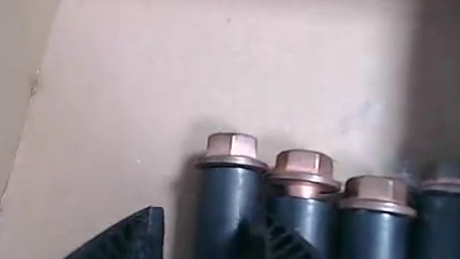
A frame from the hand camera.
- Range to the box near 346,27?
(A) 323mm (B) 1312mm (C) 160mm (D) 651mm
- (C) 160mm
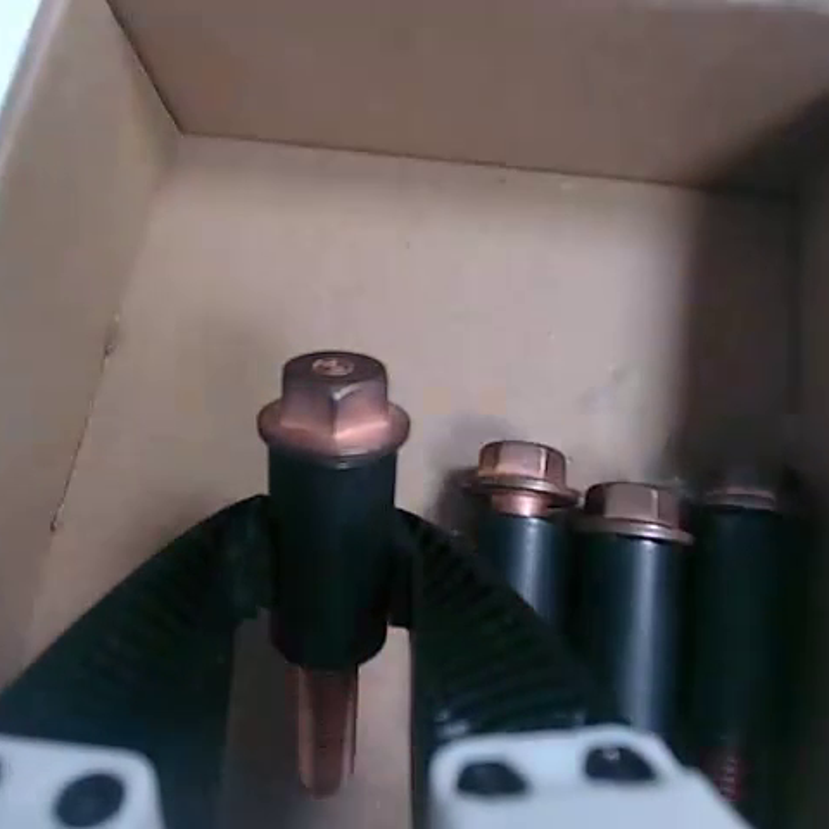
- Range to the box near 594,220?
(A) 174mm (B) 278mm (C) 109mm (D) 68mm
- (A) 174mm
